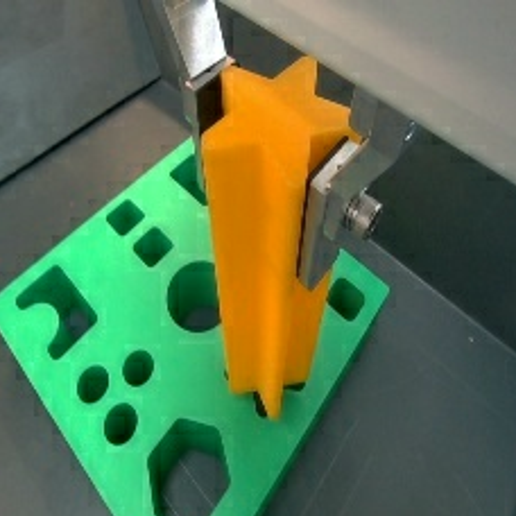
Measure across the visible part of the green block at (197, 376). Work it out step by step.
True size ≈ 23.6 cm
Edge pixels: (37, 263), (297, 448)
Size in pixels = sqrt((297 - 37)^2 + (448 - 263)^2) = 319 px
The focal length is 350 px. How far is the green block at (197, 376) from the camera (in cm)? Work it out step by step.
Distance from the camera = focal length * true size / size in pixels = 350 * 23.6 / 319 = 25.9 cm
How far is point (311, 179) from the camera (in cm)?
11.7
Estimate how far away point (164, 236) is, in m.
0.31
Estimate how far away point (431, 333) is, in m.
0.33
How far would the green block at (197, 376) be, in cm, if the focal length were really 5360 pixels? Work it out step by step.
Distance from the camera = focal length * true size / size in pixels = 5360 * 23.6 / 319 = 396.5 cm
